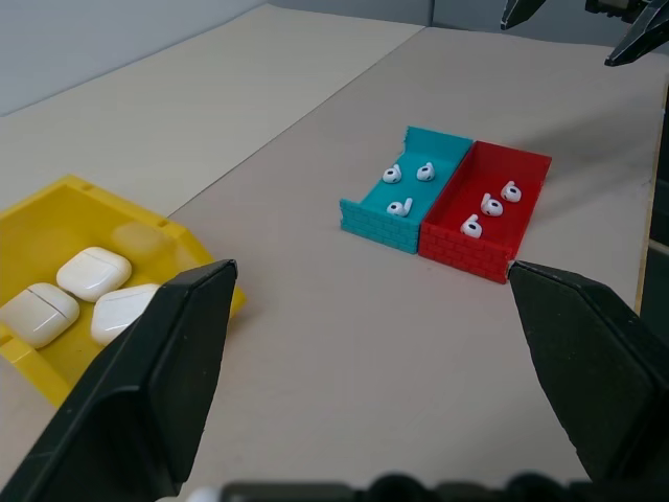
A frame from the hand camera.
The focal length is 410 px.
Operator: camera to the spot at <468, 256> distance pls
I need it in cm.
Robot: From the lens, the spot at <468, 256> is about 30.1 centimetres away.
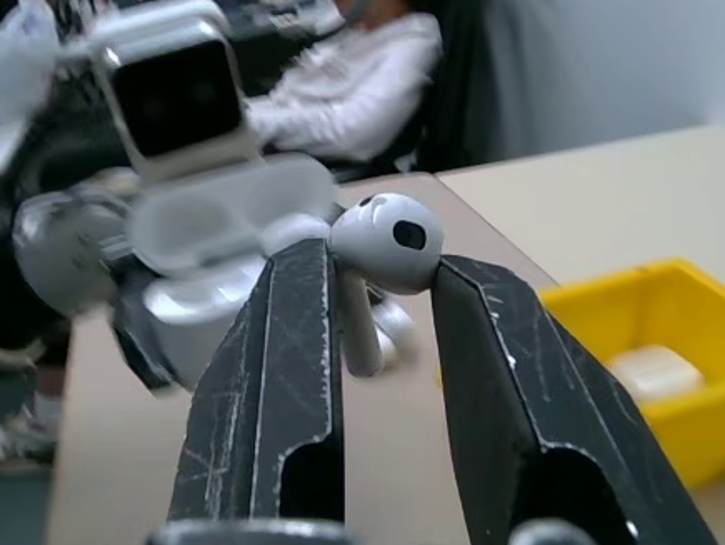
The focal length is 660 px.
Operator: camera to the spot at <302, 277> distance pls
I need it in cm.
Robot: From the lens, the spot at <302, 277> is about 8.2 centimetres away.
